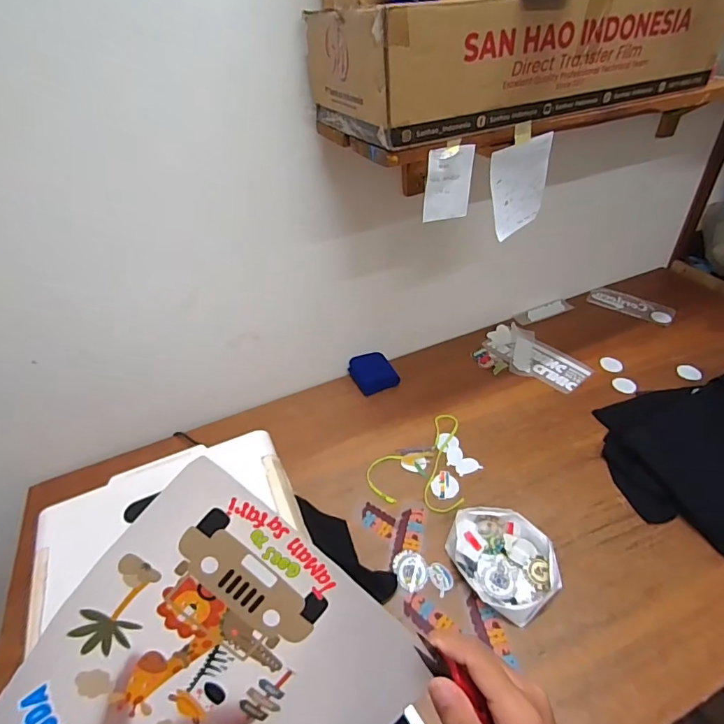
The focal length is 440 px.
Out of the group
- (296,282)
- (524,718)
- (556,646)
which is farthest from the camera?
(296,282)

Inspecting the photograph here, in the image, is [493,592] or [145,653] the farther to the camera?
[493,592]

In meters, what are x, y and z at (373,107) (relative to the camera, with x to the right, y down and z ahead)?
(0.016, -0.342, 0.592)

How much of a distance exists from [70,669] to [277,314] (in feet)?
2.995

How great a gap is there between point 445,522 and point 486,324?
2.320 feet

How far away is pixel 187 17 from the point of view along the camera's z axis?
815mm

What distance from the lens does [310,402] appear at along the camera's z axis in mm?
1193

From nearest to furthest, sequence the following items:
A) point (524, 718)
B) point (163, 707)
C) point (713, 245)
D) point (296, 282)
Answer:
1. point (524, 718)
2. point (163, 707)
3. point (296, 282)
4. point (713, 245)

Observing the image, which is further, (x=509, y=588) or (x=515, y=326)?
(x=515, y=326)

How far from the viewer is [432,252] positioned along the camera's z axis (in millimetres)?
1179

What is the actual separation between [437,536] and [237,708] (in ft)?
2.076

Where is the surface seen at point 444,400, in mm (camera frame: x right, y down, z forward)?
(215, 100, 1150)

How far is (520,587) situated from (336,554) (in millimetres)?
338

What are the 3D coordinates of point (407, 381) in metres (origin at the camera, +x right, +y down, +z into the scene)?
(0.125, 0.054, 1.207)

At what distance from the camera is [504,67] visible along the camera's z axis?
0.597 m

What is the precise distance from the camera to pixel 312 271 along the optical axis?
111.3 centimetres

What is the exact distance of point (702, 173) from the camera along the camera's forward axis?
137.8cm

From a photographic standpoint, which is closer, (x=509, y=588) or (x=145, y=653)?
(x=145, y=653)

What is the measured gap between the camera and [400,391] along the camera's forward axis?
119.1 centimetres

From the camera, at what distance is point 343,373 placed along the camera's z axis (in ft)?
4.098

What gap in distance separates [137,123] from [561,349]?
117.8cm

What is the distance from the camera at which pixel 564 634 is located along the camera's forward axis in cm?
74.8

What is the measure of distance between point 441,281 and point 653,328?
68.4 centimetres
